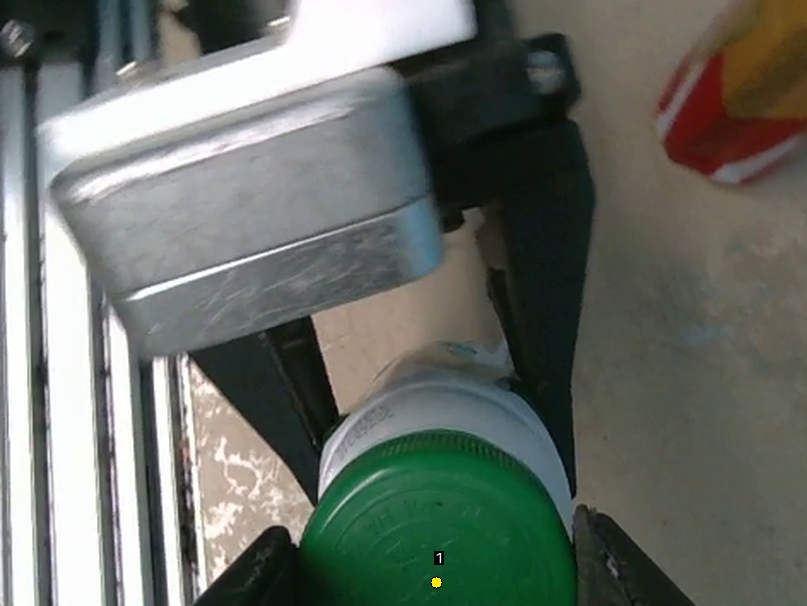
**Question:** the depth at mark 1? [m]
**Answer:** Approximately 0.085 m.

